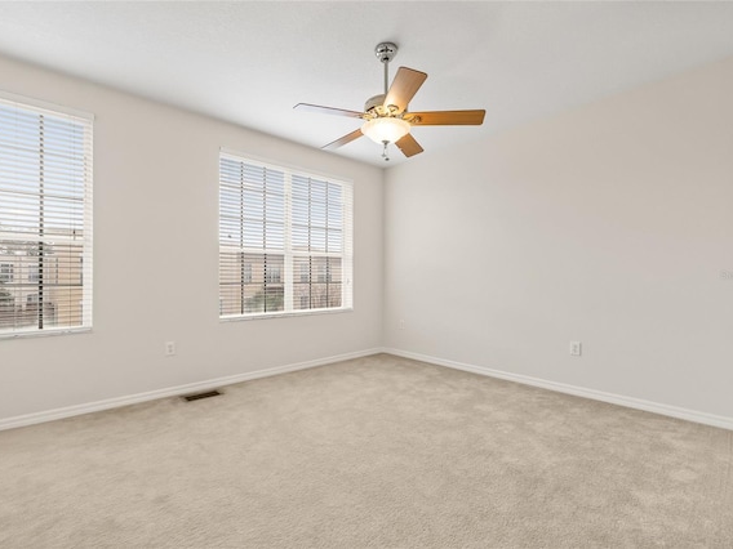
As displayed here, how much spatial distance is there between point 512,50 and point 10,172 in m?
3.69

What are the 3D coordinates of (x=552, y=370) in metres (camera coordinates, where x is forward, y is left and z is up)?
(3.81, -1.81, -0.94)

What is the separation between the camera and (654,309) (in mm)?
3217

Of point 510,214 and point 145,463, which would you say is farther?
point 510,214

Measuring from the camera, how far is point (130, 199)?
3222 millimetres

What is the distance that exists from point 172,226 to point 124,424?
1.71 meters

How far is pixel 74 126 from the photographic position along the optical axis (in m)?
3.00

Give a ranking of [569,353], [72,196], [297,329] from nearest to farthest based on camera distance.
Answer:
[72,196] < [569,353] < [297,329]

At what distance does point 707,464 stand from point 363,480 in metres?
2.03

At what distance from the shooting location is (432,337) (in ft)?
16.0

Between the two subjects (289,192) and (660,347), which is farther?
(289,192)

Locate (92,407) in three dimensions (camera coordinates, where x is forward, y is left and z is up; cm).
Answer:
(301, 221, -107)

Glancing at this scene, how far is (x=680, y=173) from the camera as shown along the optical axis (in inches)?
122

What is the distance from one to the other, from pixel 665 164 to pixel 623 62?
2.91ft

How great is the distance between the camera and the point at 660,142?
3.18 metres

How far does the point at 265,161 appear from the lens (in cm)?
422

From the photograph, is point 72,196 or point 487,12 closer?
point 487,12

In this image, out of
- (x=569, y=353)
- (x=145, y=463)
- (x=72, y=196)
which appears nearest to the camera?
(x=145, y=463)

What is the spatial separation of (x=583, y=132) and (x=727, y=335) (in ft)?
6.53

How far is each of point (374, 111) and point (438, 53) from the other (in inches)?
29.2

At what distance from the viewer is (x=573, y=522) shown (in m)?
1.77

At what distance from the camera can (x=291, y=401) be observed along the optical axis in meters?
3.34

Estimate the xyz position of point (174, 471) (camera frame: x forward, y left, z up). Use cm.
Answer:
(213, 108, -111)
